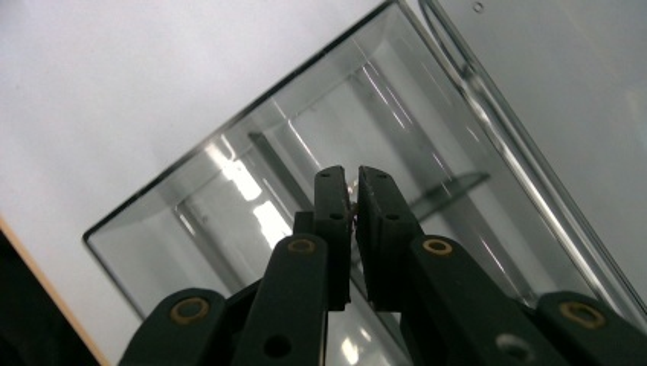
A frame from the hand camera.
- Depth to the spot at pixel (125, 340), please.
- The z-distance from the camera to the spot at pixel (125, 340) is 0.156 metres.
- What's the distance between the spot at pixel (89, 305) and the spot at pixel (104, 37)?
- The real-world distance between the spot at pixel (89, 305) and the spot at pixel (104, 37) is approximately 0.123 metres.
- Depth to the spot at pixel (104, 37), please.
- The camera's distance to the spot at pixel (104, 37) comes out to 0.143 metres.
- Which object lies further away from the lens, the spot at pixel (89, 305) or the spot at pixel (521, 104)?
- From the camera's viewpoint, the farther of the spot at pixel (89, 305) and the spot at pixel (521, 104) is the spot at pixel (89, 305).
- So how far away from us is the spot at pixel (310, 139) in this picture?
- Measured from the camera, the spot at pixel (310, 139) is 0.138 metres away.
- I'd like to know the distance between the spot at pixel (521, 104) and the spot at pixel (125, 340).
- The Euclidean distance from the spot at pixel (521, 104) to the spot at pixel (125, 340) measures 0.204 metres.
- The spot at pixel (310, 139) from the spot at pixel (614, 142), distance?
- The estimated distance from the spot at pixel (614, 142) to the spot at pixel (310, 139) is 0.120 metres.
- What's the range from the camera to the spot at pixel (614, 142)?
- The camera sees the spot at pixel (614, 142) at a depth of 0.129 metres.
